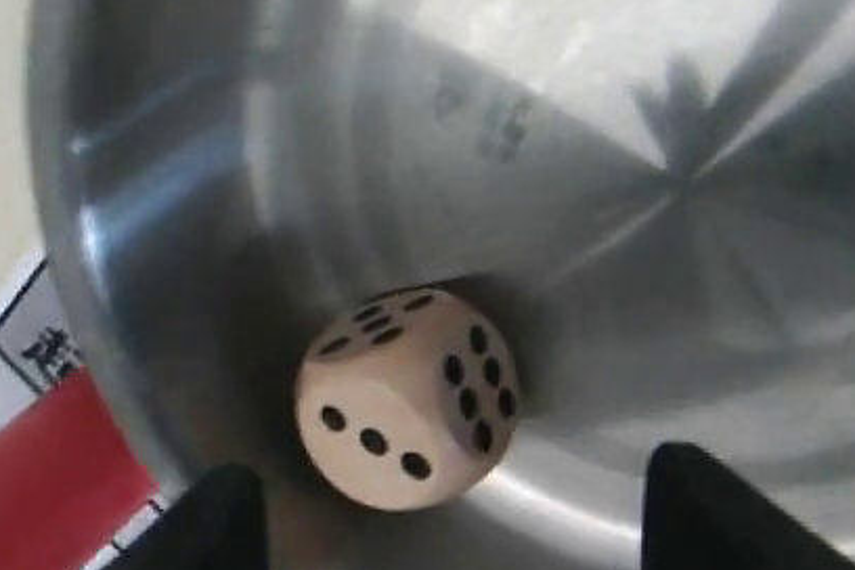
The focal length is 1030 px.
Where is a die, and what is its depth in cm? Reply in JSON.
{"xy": [407, 395], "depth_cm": 16.4}
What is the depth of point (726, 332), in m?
0.169
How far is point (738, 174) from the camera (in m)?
0.158
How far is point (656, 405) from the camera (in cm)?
18.0
